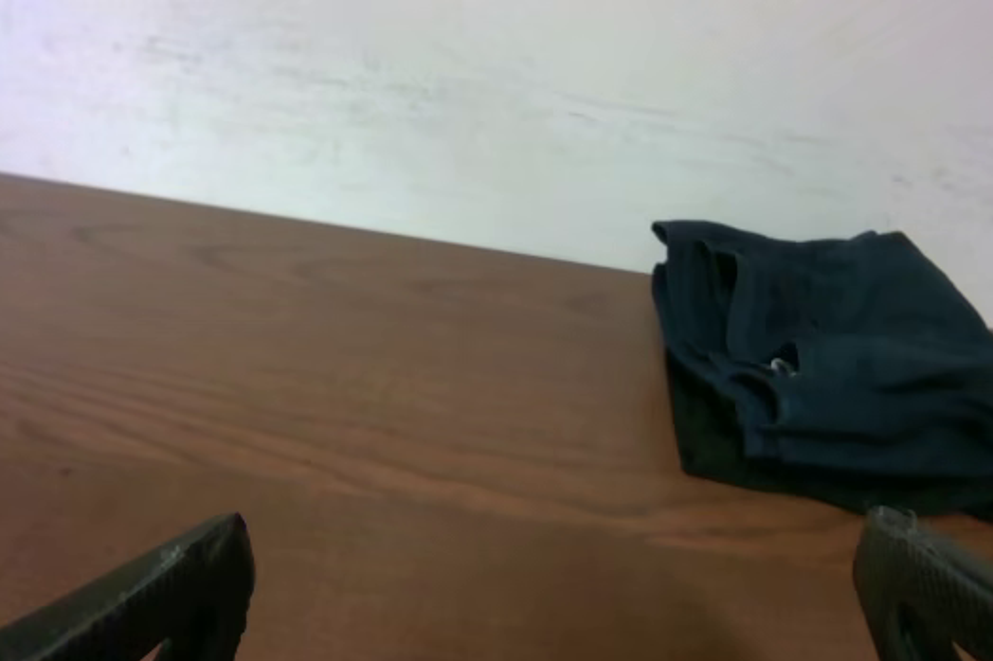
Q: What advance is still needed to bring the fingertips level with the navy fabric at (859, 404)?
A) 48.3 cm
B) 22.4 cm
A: B)
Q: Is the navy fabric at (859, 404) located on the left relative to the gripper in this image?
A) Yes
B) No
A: B)
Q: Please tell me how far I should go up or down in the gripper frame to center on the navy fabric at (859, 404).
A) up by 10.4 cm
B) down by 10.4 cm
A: B)
